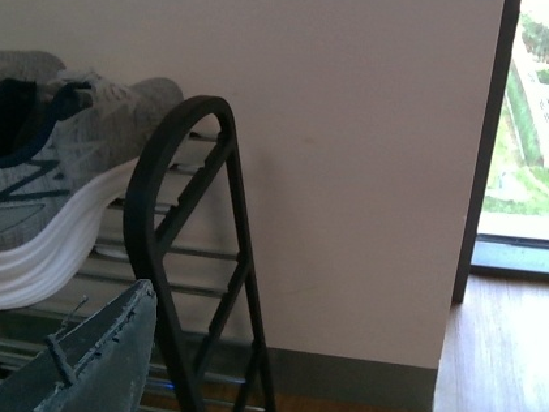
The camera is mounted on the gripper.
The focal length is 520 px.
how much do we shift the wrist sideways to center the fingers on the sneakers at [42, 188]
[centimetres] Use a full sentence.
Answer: Lining my fingers up with the sneakers at [42, 188] takes a sideways move of 18.4 cm left.
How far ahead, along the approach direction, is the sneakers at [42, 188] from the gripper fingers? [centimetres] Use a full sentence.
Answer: The remaining forward travel before the fingers are even with the sneakers at [42, 188] is 19.6 cm.
